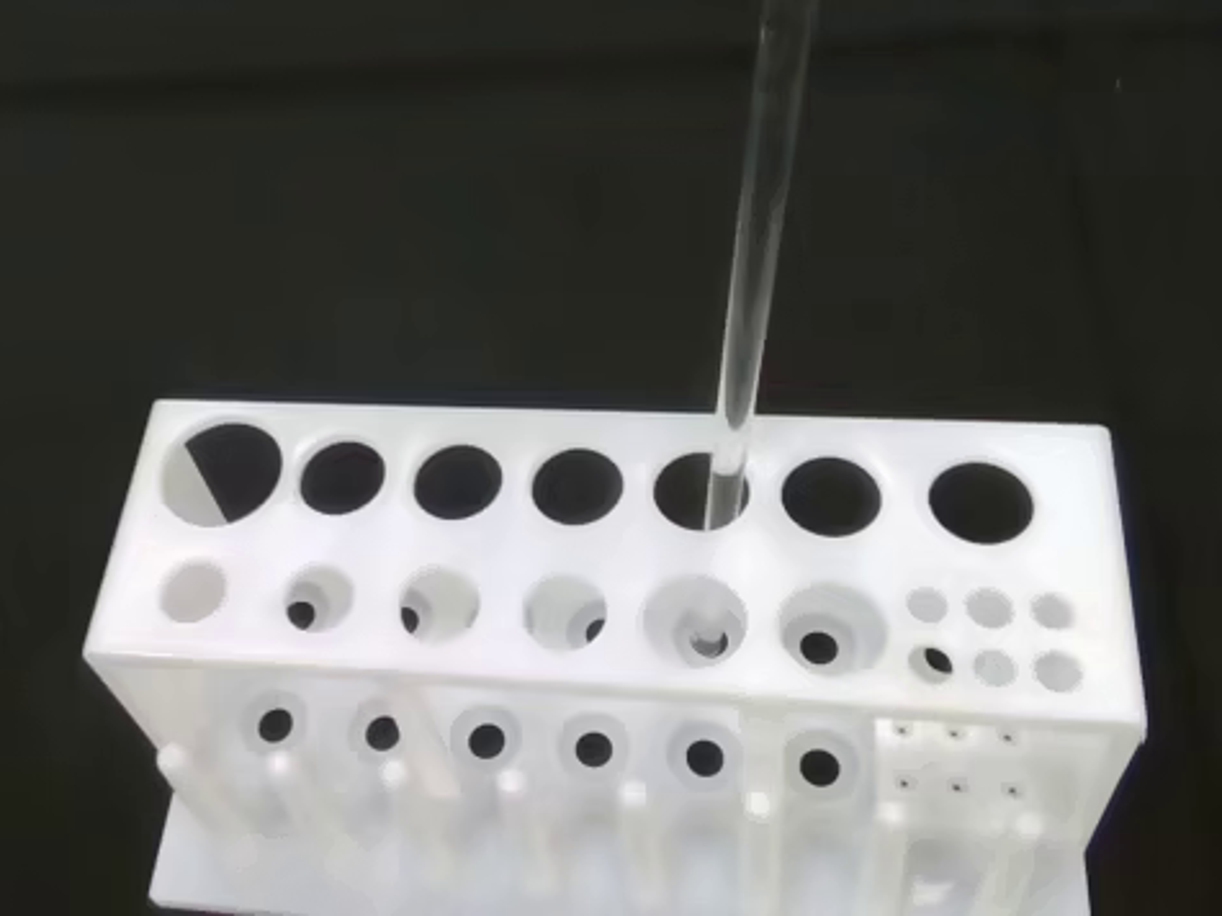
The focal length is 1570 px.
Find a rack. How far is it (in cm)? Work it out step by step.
Position in the image: (634, 659)
Endpoints: (83, 654), (1140, 678)
Size in the image = sqrt((1140 - 83)^2 + (678 - 654)^2) = 1057 px
Physical size ≈ 22.6 cm
Depth = focal length * physical size / size in the image = 1570 * 22.6 / 1057 = 33.6 cm
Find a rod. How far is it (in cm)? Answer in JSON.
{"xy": [757, 199], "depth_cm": 28.7}
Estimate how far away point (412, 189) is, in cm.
55.0
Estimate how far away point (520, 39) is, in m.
0.585
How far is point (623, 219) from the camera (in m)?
0.525
